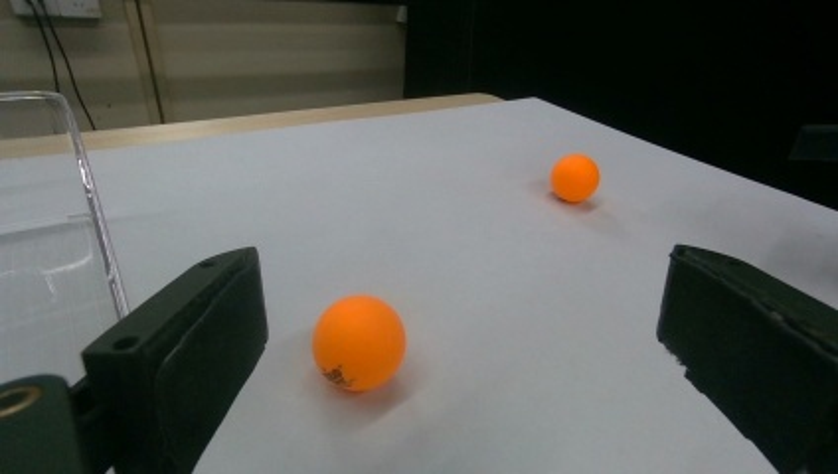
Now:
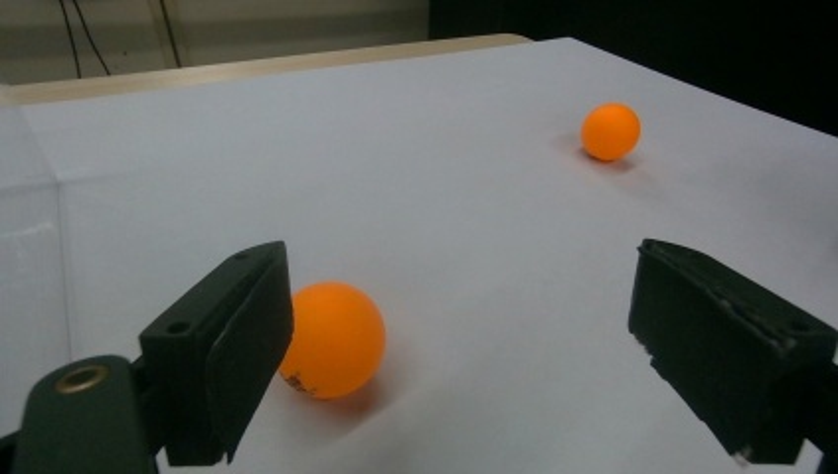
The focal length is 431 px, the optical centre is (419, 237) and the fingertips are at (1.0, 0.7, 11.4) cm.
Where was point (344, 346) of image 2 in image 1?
[377, 344]
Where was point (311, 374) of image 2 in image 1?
[350, 367]
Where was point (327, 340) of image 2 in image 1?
[362, 340]
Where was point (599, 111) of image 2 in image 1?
[565, 161]
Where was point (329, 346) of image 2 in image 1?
[364, 344]
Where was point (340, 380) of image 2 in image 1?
[373, 373]
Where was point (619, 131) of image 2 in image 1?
[583, 177]
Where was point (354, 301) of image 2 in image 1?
[382, 309]
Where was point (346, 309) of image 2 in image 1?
[376, 316]
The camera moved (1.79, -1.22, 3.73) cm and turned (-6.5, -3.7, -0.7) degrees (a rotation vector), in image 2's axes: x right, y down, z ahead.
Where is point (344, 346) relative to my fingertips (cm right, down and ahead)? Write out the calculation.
Same point in image 1: (377, 344)
Lens distortion: small
Corrected for the turn = (377, 344) rotated by (6.5, 3.7, 0.7) degrees = (405, 293)
Shift in x = 405 - 344 = 61 px
Pixels from centre = 405 - 419 = -14 px
Depth = (focal length * move right - pixels from centre * move ahead) / shift = (431 * 1.79 - (-14) * 3.73) / 61 = (771.49 - (-52.22)) / 61 = 823.71 / 61 = 13.5 cm
Right of the camera = (x - centre x) * depth / focal length = (344 - 419) * 13.5 / 431 = -2.3 cm
Down from the camera = (y - centre y) * depth / focal length = (346 - 237) * 13.5 / 431 = 3.4 cm
Offset = (right, down, depth) - fingertips = (-2.3, 3.4, 13.5) - (1.0, 0.7, 11.4) = (-3.3, 2.7, 2.1) cm
Between the fingers? no
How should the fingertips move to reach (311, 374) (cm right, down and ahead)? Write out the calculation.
Same point in image 1: (350, 367)
Lens distortion: small
Corrected for the turn = (350, 367) rotated by (6.5, 3.7, 0.7) degrees = (379, 314)
Shift in x = 379 - 311 = 68 px
Pixels from centre = 379 - 419 = -40 px
Depth = (focal length * move right - pixels from centre * move ahead) / shift = (431 * 1.79 - (-40) * 3.73) / 68 = (771.49 - (-149.2)) / 68 = 920.69 / 68 = 13.5 cm
Right of the camera = (x - centre x) * depth / focal length = (311 - 419) * 13.5 / 431 = -3.4 cm
Down from the camera = (y - centre y) * depth / focal length = (374 - 237) * 13.5 / 431 = 4.3 cm
Offset = (right, down, depth) - fingertips = (-3.4, 4.3, 13.5) - (1.0, 0.7, 11.4) = (-4.4, 3.6, 2.1) cm
Between the fingers? no
